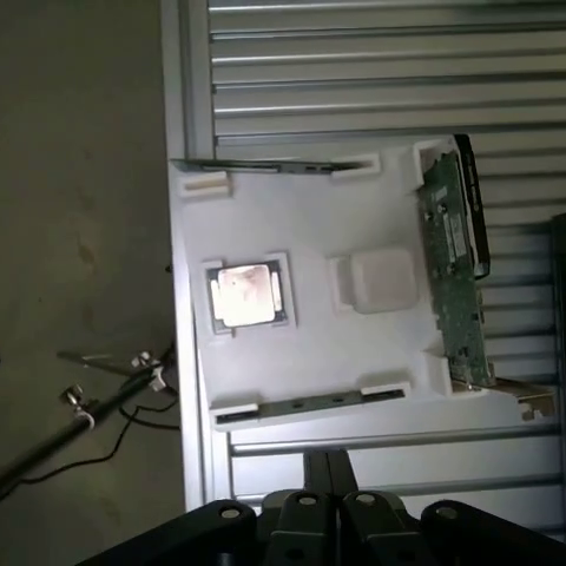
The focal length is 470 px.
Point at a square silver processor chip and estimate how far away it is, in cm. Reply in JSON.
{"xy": [247, 291], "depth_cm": 33.3}
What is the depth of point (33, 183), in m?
1.22
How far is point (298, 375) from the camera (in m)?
0.35
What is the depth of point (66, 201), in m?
1.21
